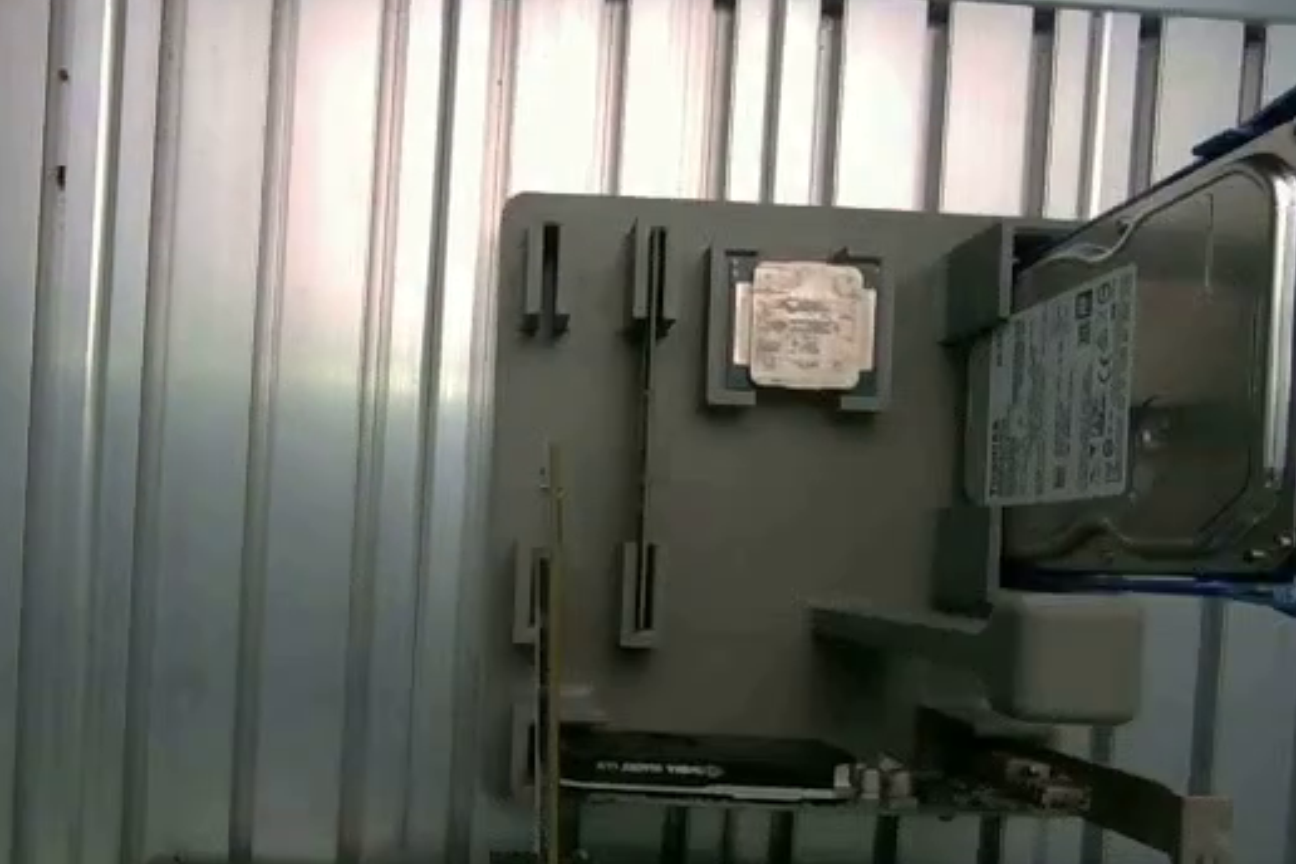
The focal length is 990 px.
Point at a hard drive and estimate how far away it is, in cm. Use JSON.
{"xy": [1139, 390], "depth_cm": 25.6}
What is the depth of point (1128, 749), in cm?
36.8
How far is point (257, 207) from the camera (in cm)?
35.6
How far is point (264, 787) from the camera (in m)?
0.36
